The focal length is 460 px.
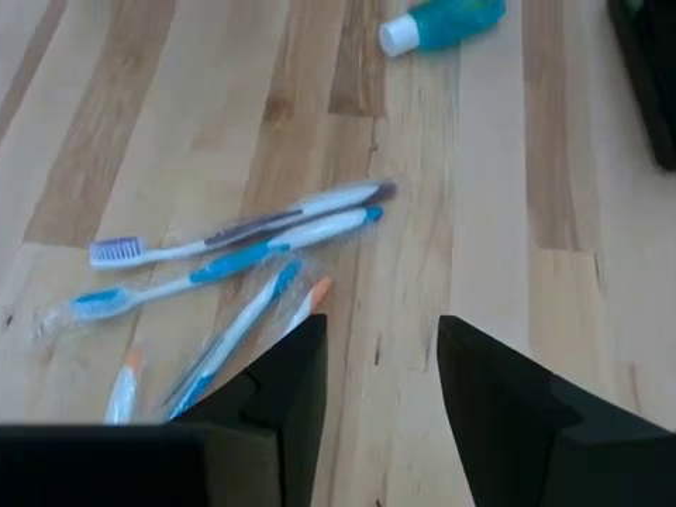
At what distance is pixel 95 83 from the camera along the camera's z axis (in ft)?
1.085

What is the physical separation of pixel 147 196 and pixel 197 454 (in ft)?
0.936

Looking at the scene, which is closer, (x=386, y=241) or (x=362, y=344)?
(x=362, y=344)

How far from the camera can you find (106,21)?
1.160ft

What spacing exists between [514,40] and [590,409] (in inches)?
13.14

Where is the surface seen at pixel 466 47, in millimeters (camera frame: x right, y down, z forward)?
(93, -149, 329)

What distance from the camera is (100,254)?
0.259 meters

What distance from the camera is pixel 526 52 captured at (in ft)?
1.066

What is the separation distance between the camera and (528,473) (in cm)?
6.3

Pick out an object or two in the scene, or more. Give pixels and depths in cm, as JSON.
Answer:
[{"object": "table", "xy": [379, 380], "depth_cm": 24.4}]

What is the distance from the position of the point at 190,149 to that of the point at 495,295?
0.214m

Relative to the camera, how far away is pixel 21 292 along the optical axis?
271mm

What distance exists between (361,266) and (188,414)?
0.210 m

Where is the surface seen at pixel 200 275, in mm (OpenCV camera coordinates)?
(-79, 13, 264)

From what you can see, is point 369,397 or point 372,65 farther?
point 372,65

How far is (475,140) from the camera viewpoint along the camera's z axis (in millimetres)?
299

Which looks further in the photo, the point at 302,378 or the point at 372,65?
the point at 372,65

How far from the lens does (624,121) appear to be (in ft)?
0.981
